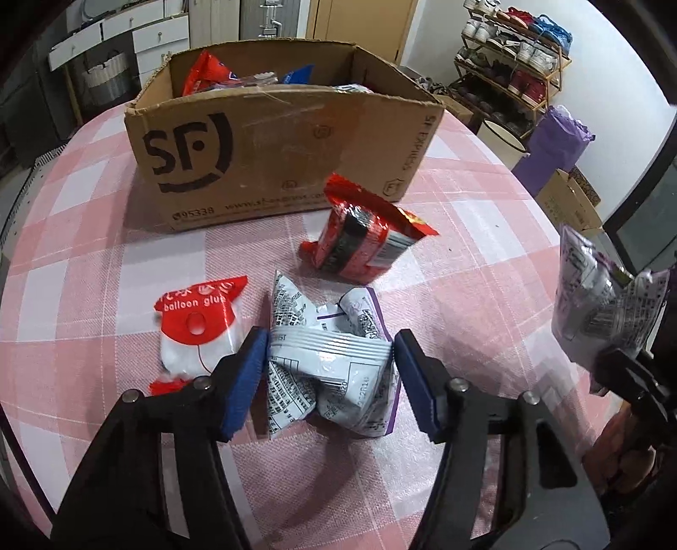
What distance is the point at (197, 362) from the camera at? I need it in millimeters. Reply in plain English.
Estimated at 114 millimeters.
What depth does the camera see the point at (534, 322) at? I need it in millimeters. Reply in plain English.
The point at (534, 322) sits about 181 millimeters away.
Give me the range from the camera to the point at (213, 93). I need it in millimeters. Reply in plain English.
Its depth is about 101 millimeters.
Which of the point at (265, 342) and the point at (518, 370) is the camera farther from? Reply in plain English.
It would be the point at (518, 370).
